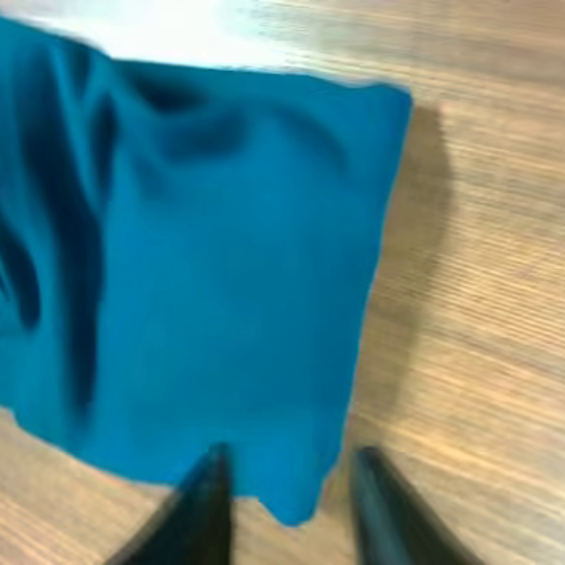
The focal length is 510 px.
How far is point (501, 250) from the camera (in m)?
0.193
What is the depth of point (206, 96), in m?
0.219
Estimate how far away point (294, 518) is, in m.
0.227
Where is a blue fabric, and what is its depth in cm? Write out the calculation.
Location: (94, 218)
Endpoints: (35, 433), (112, 59)
Apparent size = √((112 - 35)² + (433 - 59)²) = 382 px
True size ≈ 19.3 cm
Depth = focal length · true size / apparent size = 510 · 19.3 / 382 = 25.8 cm
